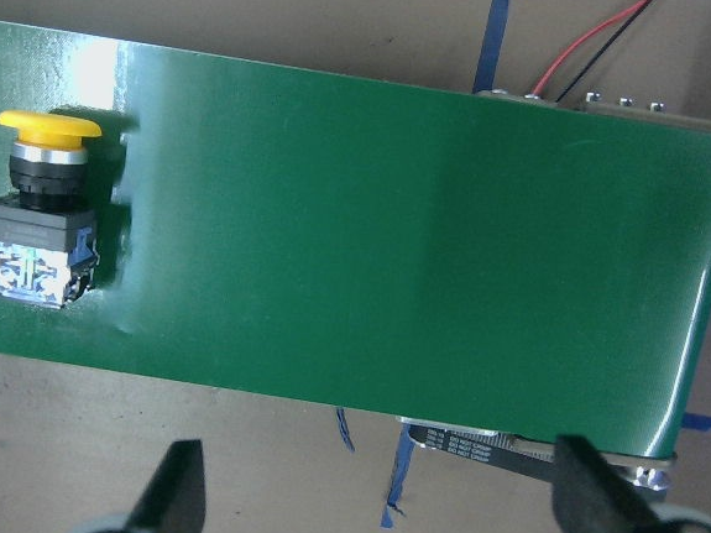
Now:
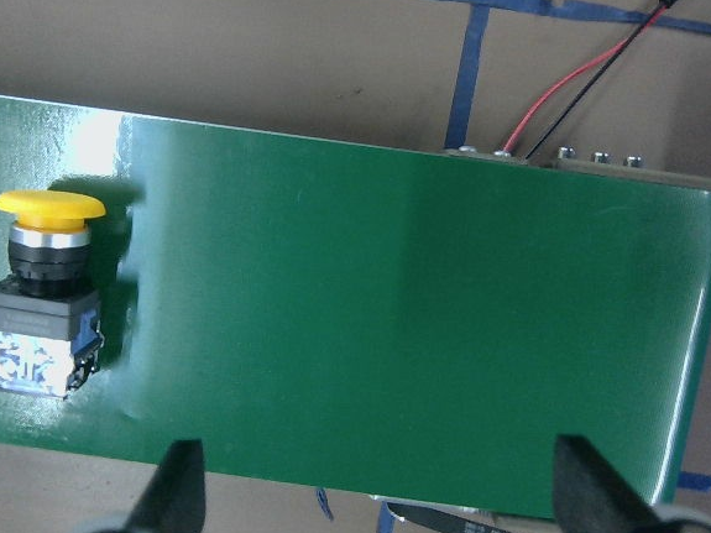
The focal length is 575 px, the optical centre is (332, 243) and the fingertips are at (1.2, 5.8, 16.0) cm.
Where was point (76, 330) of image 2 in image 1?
[72, 244]
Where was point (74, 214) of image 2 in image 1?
[72, 131]
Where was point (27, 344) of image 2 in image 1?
[27, 254]
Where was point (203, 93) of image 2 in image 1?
[228, 34]
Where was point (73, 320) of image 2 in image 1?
[70, 234]
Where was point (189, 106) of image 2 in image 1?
[215, 46]
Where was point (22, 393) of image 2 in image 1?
[22, 302]
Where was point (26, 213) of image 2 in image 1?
[26, 128]
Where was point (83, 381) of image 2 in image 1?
[79, 295]
